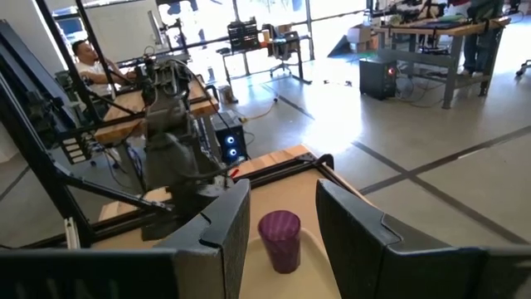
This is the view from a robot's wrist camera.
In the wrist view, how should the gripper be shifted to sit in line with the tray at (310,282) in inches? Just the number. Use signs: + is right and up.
[2.9, -13.6]
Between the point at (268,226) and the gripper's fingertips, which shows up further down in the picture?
the point at (268,226)
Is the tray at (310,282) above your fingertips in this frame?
no
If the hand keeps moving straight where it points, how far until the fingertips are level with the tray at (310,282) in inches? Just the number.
10.9
